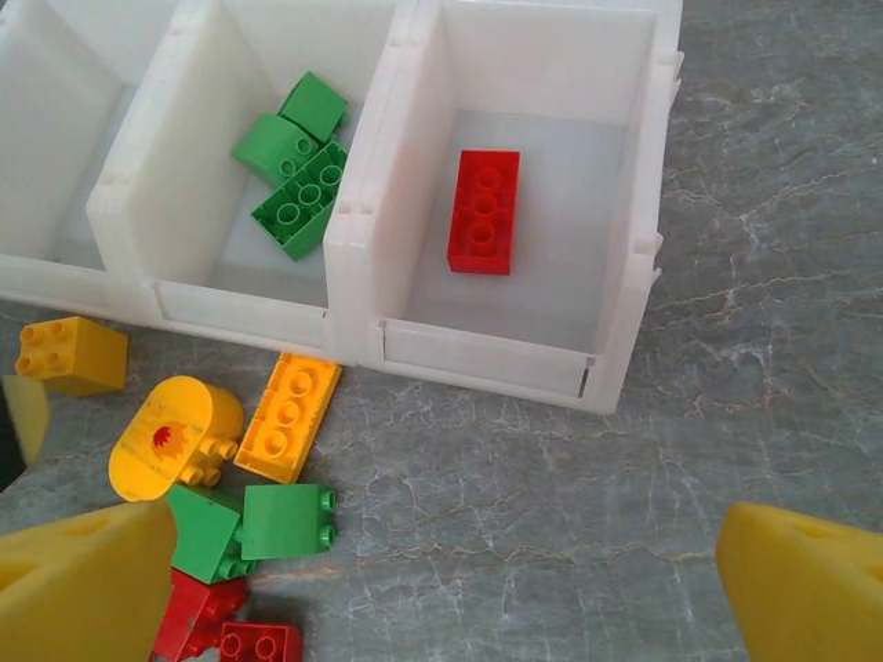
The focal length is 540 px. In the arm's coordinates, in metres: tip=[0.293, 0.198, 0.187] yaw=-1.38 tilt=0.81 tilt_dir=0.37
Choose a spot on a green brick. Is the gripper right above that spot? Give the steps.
Green brick: pixel (290, 524)
Where the gripper would land: (512, 521)
Gap right in the picture ≈ -0.099 m
Gap up in the picture ≈ -0.001 m
Picture right, in the arm's axes = (cos(yaw), sin(yaw)) = (cos(-1.38), sin(-1.38)) = (0.190, -0.982)
Picture up, in the arm's axes = (-sin(yaw), cos(yaw)) = (0.982, 0.190)
Move = gap right * picture right + gap up * picture up = -0.099 * (0.190, -0.982) + (-0.001) * (0.982, 0.190) = (-0.020, 0.097) m
Goal = tip + move = (0.293, 0.198) + (-0.020, 0.097) = (0.273, 0.295) m
Distance to move = sqrt((-0.020)^2 + 0.097^2) = 0.099 m
Lined up (within 0.02 m)? 0.099 >= 0.02, so no
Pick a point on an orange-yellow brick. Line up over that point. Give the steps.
Orange-yellow brick: pixel (286, 421)
Where the gripper would land: (512, 521)
Gap right in the picture ≈ -0.113 m
Gap up in the picture ≈ 0.048 m
Picture right, in the arm's axes = (cos(yaw), sin(yaw)) = (cos(-1.38), sin(-1.38)) = (0.190, -0.982)
Picture up, in the arm's axes = (-sin(yaw), cos(yaw)) = (0.982, 0.190)
Move = gap right * picture right + gap up * picture up = -0.113 * (0.190, -0.982) + 0.048 * (0.982, 0.190) = (0.026, 0.120) m
Goal = tip + move = (0.293, 0.198) + (0.026, 0.120) = (0.319, 0.318) m
Distance to move = sqrt(0.026^2 + 0.120^2) = 0.123 m
Lined up before the move (within 0.02 m)? 0.123 >= 0.02, so no
